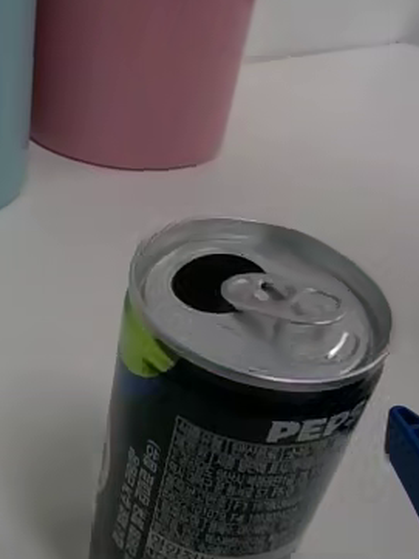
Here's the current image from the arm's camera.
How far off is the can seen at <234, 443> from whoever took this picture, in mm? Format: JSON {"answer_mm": 110}
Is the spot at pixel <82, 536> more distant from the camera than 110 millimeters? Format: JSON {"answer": true}
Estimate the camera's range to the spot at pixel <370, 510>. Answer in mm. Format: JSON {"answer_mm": 209}
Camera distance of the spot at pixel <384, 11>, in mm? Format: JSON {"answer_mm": 772}
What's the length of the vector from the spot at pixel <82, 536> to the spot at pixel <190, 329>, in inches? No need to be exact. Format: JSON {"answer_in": 4}
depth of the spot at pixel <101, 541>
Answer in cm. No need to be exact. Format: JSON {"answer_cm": 15}
